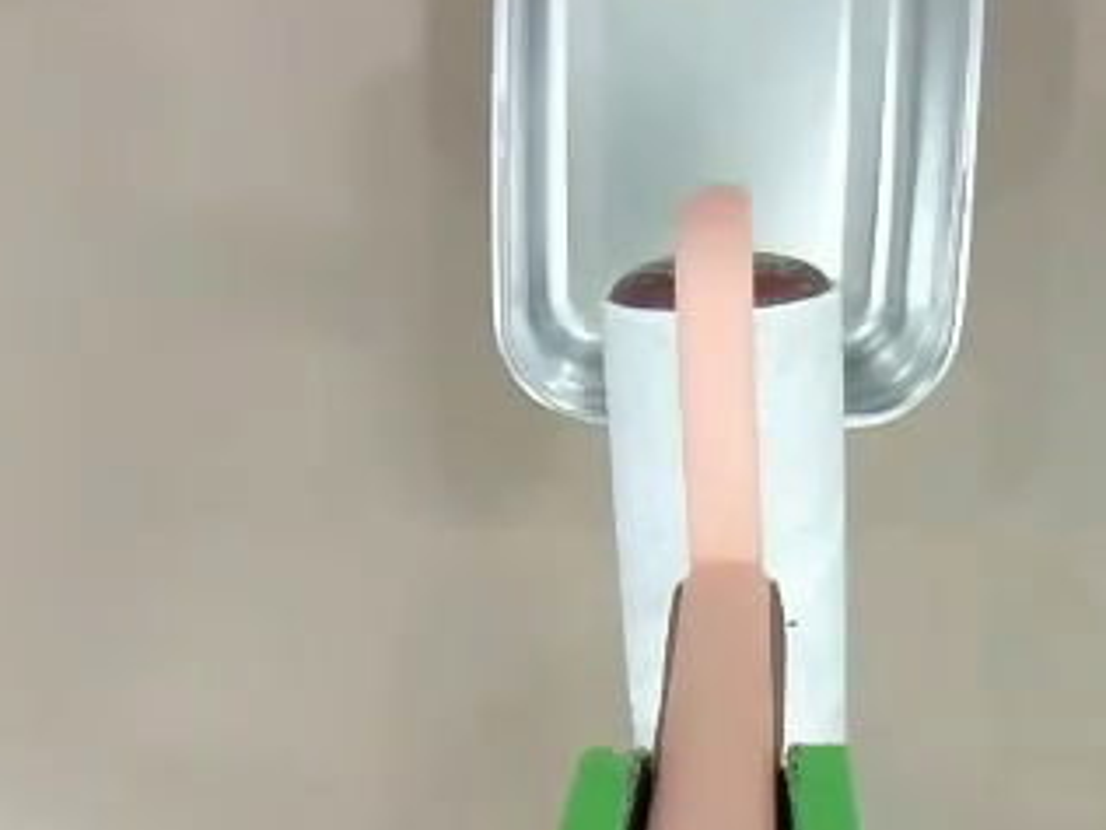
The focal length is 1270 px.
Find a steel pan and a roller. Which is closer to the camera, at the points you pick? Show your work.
Steel pan: at (729, 12), depth ≈ 33.1 cm
Roller: at (715, 481), depth ≈ 18.8 cm
Comparison: 18.8 < 33.1
Closer to the camera: roller
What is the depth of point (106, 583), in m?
0.409
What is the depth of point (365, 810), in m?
0.440
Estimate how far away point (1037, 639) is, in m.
0.432
